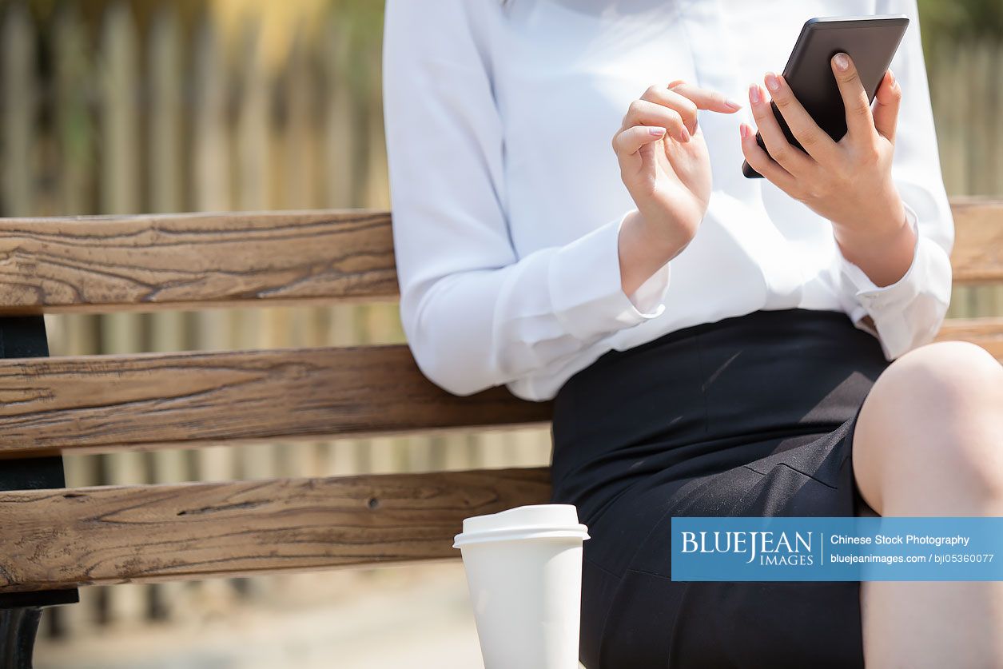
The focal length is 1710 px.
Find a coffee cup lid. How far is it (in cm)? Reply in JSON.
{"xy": [523, 523], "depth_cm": 118.9}
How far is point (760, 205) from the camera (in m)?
1.537
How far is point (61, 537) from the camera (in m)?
1.577
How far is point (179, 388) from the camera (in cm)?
163.6
